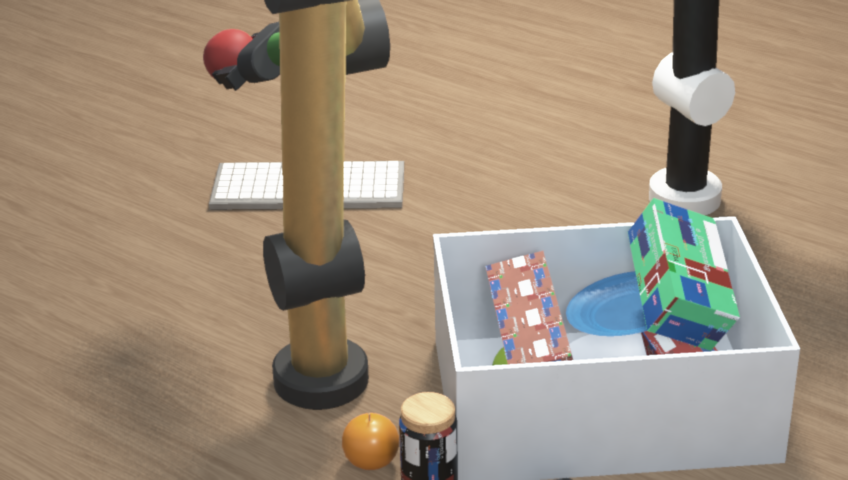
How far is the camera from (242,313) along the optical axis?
220.5 cm

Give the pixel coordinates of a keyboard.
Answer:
[267, 189]

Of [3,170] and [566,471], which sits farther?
[3,170]

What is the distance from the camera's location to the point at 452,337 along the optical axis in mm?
1852

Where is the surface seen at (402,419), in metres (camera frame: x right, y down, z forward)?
(-0.025, 0.207, 1.808)

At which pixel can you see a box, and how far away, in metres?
[682, 275], 1.882 metres

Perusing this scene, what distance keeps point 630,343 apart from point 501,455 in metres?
0.318

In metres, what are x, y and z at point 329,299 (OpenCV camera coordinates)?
(-0.118, 0.074, 1.960)

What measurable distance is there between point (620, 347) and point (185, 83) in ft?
3.603

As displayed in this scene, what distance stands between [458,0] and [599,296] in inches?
48.22

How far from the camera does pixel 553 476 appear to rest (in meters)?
1.890

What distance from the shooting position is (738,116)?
268.4 centimetres

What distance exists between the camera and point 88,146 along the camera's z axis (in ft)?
8.650

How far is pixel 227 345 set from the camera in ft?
7.020

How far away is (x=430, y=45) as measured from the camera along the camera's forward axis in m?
2.953

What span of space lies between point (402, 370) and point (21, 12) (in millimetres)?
1437

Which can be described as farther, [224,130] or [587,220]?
[224,130]

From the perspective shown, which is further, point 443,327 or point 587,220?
point 587,220

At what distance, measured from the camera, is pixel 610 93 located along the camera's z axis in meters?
2.767
